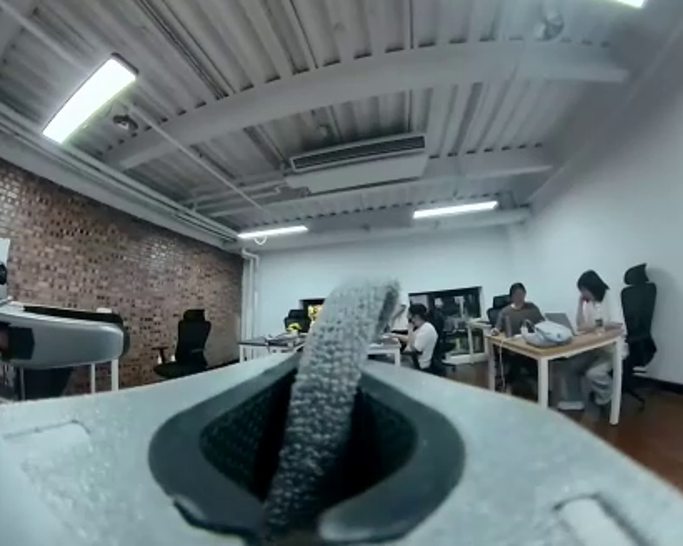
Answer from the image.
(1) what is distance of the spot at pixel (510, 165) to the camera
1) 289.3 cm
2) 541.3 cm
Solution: 1)
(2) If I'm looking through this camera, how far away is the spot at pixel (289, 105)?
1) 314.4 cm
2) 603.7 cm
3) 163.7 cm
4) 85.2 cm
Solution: 3)
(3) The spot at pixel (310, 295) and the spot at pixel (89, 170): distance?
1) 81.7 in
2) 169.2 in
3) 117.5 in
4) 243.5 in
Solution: 2)
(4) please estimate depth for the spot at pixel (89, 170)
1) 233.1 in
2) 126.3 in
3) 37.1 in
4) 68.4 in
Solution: 4)
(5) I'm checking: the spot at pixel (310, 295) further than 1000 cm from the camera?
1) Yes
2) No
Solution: 2)
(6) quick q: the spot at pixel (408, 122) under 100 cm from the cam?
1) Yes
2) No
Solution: 2)
